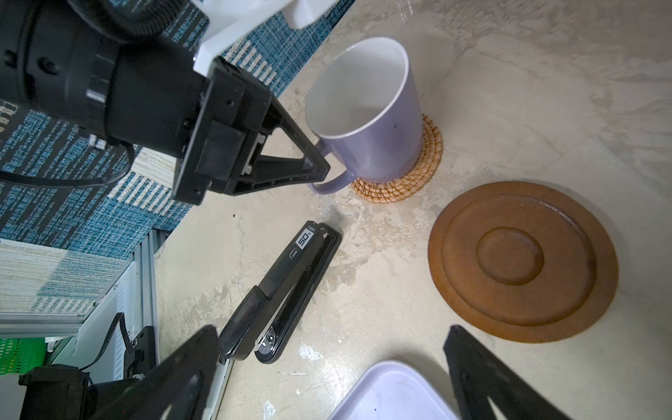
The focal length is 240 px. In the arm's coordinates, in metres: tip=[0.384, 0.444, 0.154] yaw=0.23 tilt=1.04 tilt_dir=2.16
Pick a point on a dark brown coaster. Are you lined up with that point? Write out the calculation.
Dark brown coaster: at (523, 261)
Going straight down, the gripper lands at: (411, 339)
Error right in the picture: about 0.090 m
Error up in the picture: about 0.046 m
Picture right, in the arm's axes = (cos(yaw), sin(yaw)) = (cos(0.23), sin(0.23)) = (0.974, 0.228)
Picture up, in the arm's axes = (-sin(yaw), cos(yaw)) = (-0.228, 0.974)
Move = error right * picture right + error up * picture up = 0.090 * (0.974, 0.228) + 0.046 * (-0.228, 0.974) = (0.077, 0.065) m
Goal = tip + move = (0.384, 0.444) + (0.077, 0.065) = (0.461, 0.509) m
Length of the move = sqrt(0.077^2 + 0.065^2) = 0.101 m
Lined up (within 0.02 m)? 0.101 >= 0.02, so no
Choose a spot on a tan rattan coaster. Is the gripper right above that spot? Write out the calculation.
Tan rattan coaster: at (410, 177)
Going straight down, the gripper lands at: (411, 339)
Error right in the picture: about 0.022 m
Error up in the picture: about 0.135 m
Picture right, in the arm's axes = (cos(yaw), sin(yaw)) = (cos(0.23), sin(0.23)) = (0.974, 0.228)
Picture up, in the arm's axes = (-sin(yaw), cos(yaw)) = (-0.228, 0.974)
Move = error right * picture right + error up * picture up = 0.022 * (0.974, 0.228) + 0.135 * (-0.228, 0.974) = (-0.009, 0.137) m
Goal = tip + move = (0.384, 0.444) + (-0.009, 0.137) = (0.375, 0.581) m
Length of the move = sqrt((-0.009)^2 + 0.137^2) = 0.137 m
Lined up (within 0.02 m)? 0.137 >= 0.02, so no
